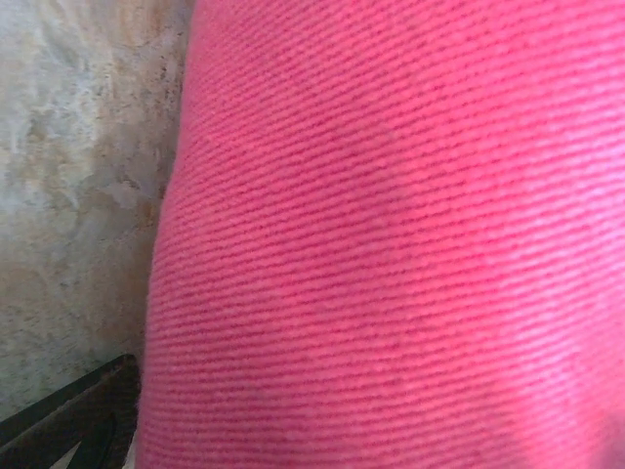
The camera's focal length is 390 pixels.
Prompt: camera to the surface at (235, 293) distance pls
(Unit: m)
Response: Estimated at 0.062 meters.

Prompt: Let me know the depth of the surface at (58, 23). (Unit: m)
Response: The depth is 0.066 meters.

Prompt: Estimate depth: the surface at (187, 364). (Unit: m)
Response: It's about 0.065 meters away.

Prompt: distance camera the surface at (88, 22)
(Unit: m)
Response: About 0.071 meters from the camera.

Prompt: From the camera, how far is the surface at (595, 21), in m?
Response: About 0.048 meters from the camera.

